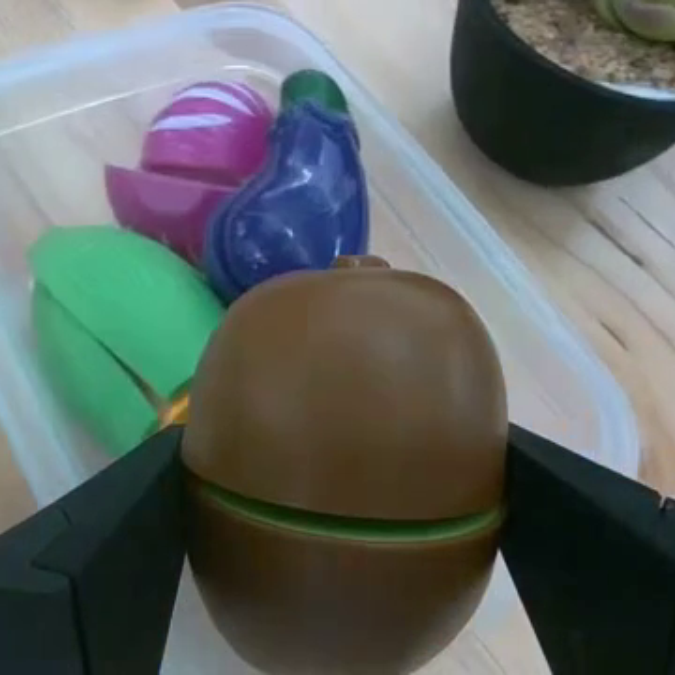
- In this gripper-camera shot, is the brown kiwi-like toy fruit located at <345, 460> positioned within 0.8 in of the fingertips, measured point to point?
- nope
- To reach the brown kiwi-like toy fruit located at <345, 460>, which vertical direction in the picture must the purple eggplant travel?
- down
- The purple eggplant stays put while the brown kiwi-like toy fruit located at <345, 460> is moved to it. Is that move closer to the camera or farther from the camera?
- farther
